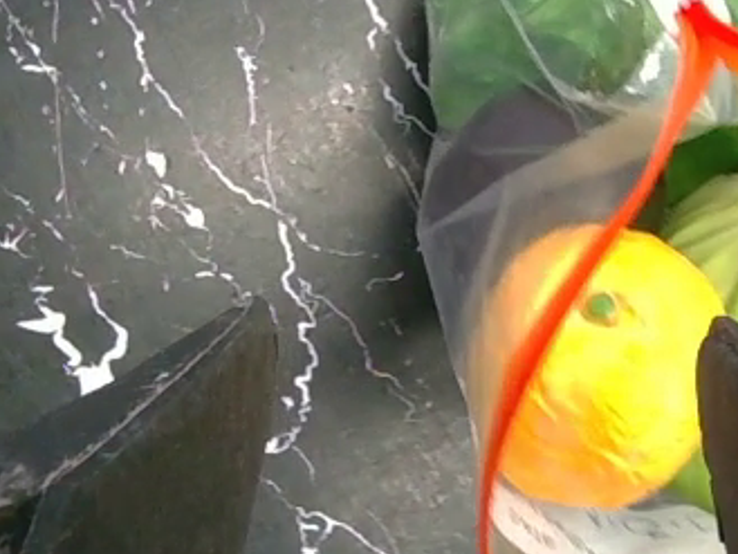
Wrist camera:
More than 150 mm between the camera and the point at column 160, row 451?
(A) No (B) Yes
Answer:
A
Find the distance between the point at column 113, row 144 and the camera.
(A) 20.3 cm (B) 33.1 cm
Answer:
B
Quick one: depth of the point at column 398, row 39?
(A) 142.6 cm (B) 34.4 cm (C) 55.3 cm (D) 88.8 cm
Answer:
B
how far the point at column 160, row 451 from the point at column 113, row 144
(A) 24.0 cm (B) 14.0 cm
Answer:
A
